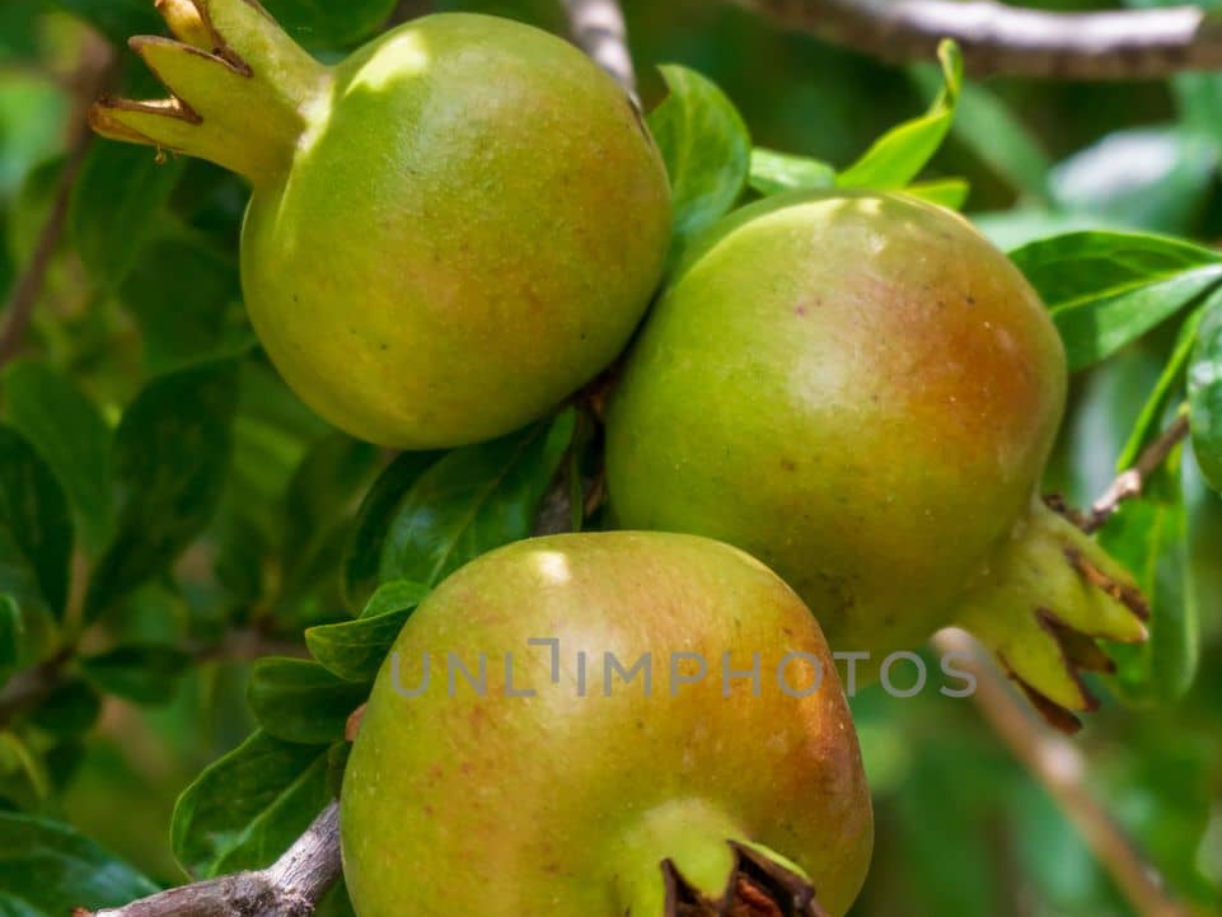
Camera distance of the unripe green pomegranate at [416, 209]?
Depth: 41.8 cm.

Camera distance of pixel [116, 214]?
Depth: 53.7 cm.

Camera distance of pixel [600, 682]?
Depth: 38.2 cm.

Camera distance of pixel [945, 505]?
Depth: 42.7 cm.

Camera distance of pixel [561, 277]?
Depth: 42.8 cm.

